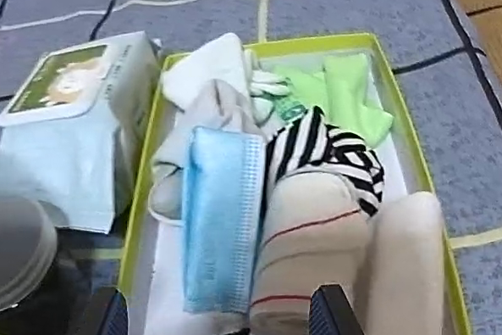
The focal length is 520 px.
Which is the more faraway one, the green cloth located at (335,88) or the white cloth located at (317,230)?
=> the green cloth
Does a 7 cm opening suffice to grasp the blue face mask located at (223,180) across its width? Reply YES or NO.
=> YES
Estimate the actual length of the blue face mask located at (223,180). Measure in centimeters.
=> roughly 8.3 cm
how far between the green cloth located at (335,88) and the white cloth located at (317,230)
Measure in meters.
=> roughly 0.136 m
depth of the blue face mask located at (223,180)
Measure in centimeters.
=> roughly 22.7 cm
